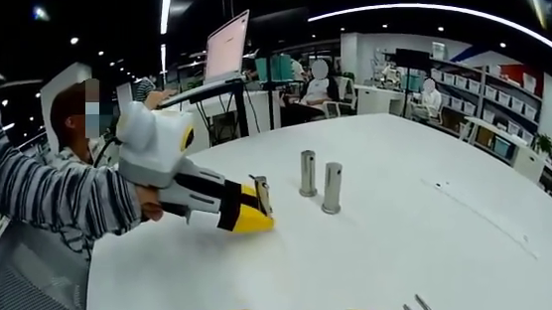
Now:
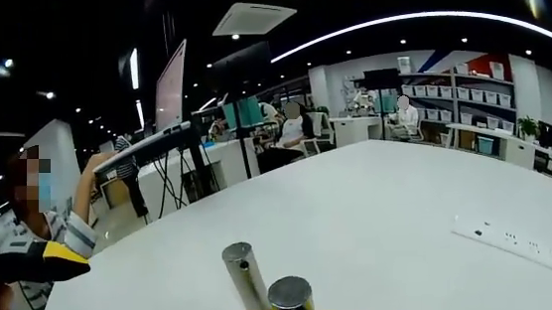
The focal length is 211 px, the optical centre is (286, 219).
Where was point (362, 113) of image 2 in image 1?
[388, 87]
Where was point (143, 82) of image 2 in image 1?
[171, 28]
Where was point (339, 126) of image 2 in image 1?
[362, 94]
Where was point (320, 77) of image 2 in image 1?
[351, 44]
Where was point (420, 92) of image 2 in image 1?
[448, 80]
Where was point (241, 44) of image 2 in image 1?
[280, 4]
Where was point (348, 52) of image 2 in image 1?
[385, 26]
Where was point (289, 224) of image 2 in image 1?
[320, 157]
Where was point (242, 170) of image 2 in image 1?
[267, 119]
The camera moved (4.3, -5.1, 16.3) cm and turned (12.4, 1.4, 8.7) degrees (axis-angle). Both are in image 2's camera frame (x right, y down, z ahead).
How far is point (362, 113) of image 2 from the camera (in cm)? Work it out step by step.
Same point in image 1: (388, 87)
Lens distortion: too large to triangulate
Depth: about 368.1 cm
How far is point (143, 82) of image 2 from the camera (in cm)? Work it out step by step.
Same point in image 1: (171, 28)
Lens distortion: too large to triangulate
Depth: about 297.7 cm
